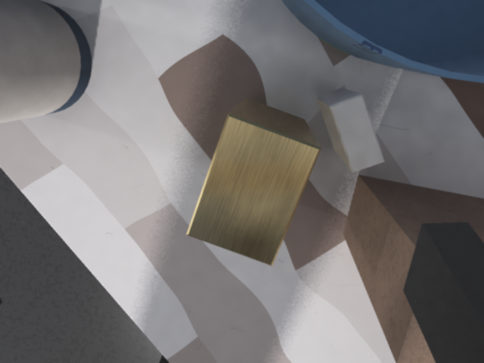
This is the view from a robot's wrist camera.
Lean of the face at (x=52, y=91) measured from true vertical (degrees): 0 degrees
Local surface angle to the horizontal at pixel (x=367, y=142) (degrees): 0 degrees
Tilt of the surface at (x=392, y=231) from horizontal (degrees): 90 degrees
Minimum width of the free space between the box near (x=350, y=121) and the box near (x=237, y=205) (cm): 1.0 centimetres
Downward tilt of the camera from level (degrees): 75 degrees
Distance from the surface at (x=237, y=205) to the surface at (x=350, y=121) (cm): 6.5 centimetres
